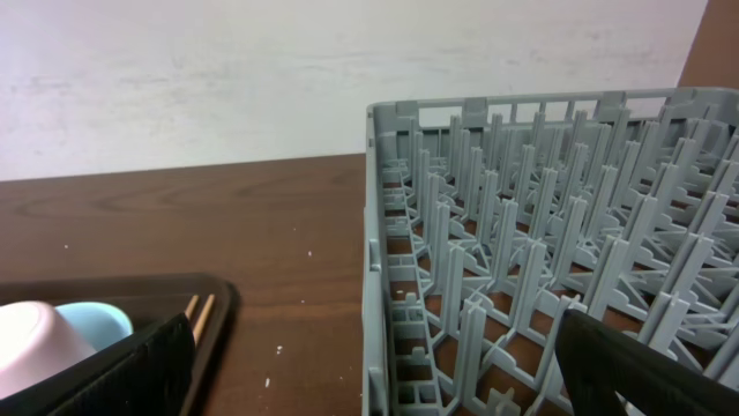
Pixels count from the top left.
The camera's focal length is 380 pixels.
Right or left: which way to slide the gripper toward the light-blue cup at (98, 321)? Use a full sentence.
In the photo, the light-blue cup at (98, 321) is found to the left of the gripper.
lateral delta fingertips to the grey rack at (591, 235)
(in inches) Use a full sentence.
The left/right gap between the gripper fingers and the grey rack at (591, 235) measures 8.7 in right.
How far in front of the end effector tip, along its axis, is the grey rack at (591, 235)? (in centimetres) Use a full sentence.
The approach depth from the fingertips to the grey rack at (591, 235) is about 25.3 cm.
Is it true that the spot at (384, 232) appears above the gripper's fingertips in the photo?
Yes.
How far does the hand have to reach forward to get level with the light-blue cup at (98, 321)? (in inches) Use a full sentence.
The fingertips would draw level with the light-blue cup at (98, 321) after a forward move of 5.4 in.
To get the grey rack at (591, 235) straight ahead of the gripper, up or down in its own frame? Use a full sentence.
To aim directly at the grey rack at (591, 235), the end effector must shift, in its own frame, down.
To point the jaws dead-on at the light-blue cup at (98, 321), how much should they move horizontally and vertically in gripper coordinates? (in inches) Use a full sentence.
The sideways and vertical offset from the gripper's axis to the light-blue cup at (98, 321) is 7.7 in left and 4.6 in down.
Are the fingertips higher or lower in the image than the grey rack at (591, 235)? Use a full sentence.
In the image, the fingertips appear lower than the grey rack at (591, 235).
